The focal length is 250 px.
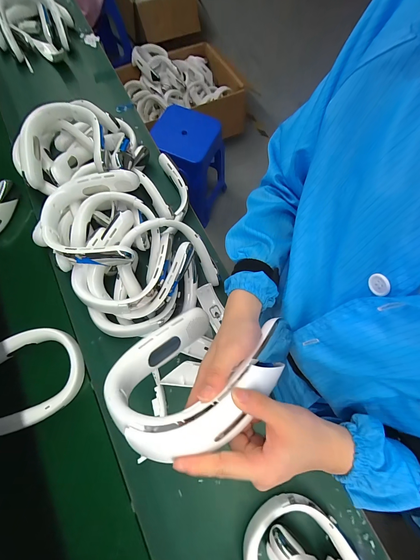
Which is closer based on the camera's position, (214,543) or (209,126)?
(214,543)

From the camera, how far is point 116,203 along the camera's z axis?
60.9 centimetres

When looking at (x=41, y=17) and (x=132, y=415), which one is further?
(x=41, y=17)

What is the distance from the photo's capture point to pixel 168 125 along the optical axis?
1.24m

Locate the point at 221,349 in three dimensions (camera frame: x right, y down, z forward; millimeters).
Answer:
(12, 68, 246)

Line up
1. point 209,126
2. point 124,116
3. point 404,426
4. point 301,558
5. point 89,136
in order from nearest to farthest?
point 404,426 → point 301,558 → point 89,136 → point 124,116 → point 209,126

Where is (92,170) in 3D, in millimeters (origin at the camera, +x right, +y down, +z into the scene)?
(-279, -259, 595)

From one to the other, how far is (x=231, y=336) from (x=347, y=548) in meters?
0.51

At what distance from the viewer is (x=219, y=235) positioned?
6.151 feet

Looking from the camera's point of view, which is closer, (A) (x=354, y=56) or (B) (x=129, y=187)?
(A) (x=354, y=56)

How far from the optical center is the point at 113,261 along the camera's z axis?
48.0 cm

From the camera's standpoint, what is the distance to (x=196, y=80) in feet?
5.28

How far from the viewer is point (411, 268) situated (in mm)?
190

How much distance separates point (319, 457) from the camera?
0.23 metres

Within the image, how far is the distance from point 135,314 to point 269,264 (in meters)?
0.31

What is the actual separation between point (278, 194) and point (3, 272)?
0.75 meters

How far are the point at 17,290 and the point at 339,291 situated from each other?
0.81 m

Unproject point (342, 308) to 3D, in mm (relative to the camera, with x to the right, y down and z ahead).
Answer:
(127, 28, 241)

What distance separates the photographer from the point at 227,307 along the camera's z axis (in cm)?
29.6

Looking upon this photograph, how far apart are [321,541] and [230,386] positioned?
476 millimetres

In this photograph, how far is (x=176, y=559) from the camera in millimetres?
463

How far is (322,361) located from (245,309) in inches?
4.08

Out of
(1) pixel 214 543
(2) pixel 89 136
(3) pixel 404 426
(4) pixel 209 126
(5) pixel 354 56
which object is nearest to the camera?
(5) pixel 354 56
